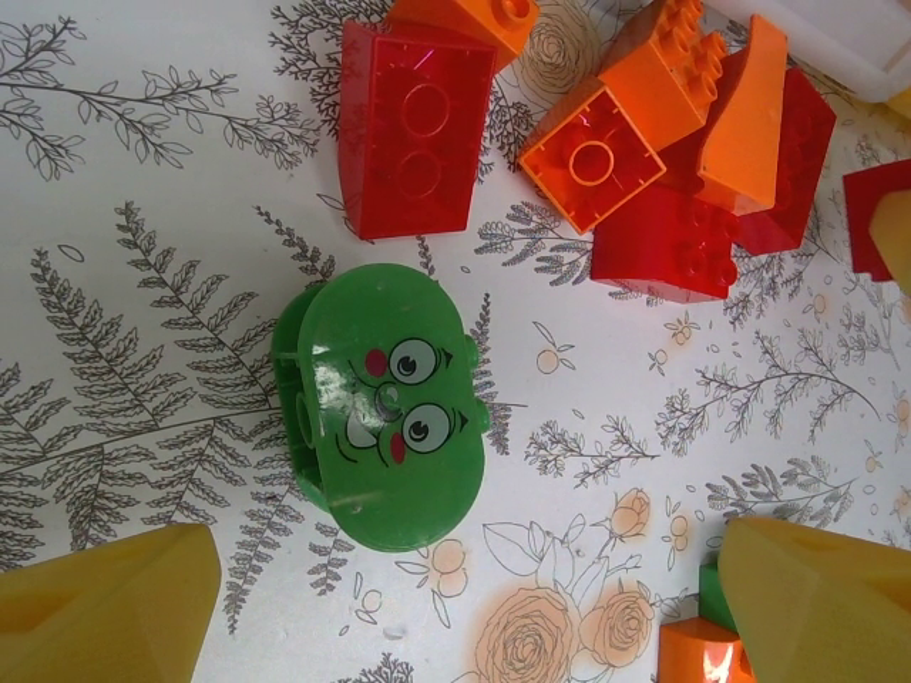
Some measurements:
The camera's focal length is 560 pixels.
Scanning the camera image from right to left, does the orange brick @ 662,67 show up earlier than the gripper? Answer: Yes
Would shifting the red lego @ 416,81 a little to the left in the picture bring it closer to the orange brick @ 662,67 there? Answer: No
